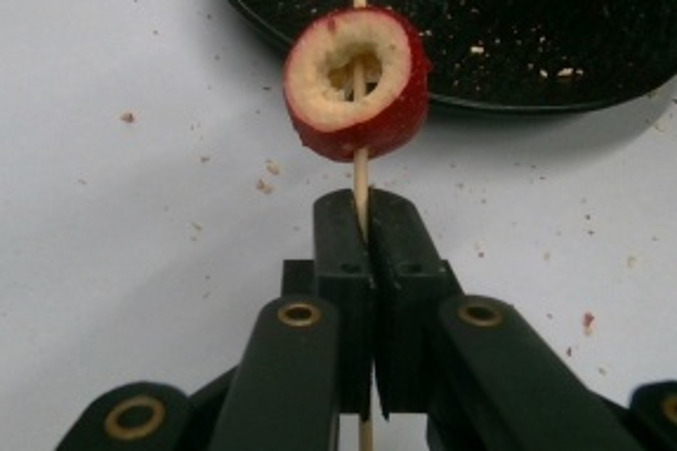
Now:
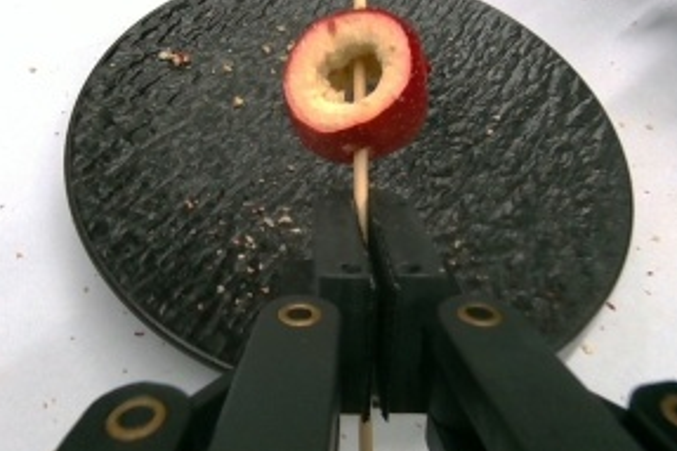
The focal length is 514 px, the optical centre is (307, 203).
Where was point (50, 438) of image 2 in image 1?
[199, 148]
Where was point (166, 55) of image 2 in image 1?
out of view
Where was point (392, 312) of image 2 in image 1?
on the gripper
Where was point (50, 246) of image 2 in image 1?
[182, 28]
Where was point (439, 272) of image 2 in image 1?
on the gripper
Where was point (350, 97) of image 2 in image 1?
moved
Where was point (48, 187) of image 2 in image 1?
out of view
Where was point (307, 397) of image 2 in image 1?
on the gripper
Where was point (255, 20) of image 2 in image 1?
out of view
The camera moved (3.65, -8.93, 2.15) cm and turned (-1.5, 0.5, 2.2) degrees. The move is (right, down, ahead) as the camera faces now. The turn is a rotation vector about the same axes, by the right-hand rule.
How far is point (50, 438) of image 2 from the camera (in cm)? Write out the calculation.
In image 1: (199, 148)
Lens distortion: small
Corrected for the turn = (199, 148) rotated by (1.5, -0.5, -2.2) degrees = (192, 139)
Parallax in y = 139 - 438 = -299 px
Pixels from centre = 139 - 203 = -64 px
Depth = (focal length · move down - pixels from centre · move ahead) / parallax = (514 · (-8.93) - (-64) · 2.15) / (-299) = (-4590.02 - (-137.6)) / (-299) = -4452.42 / (-299) = 14.9 cm
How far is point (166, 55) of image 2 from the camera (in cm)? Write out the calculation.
In image 1: out of view, so can't triangulate
Depth ≈ 21.7 cm
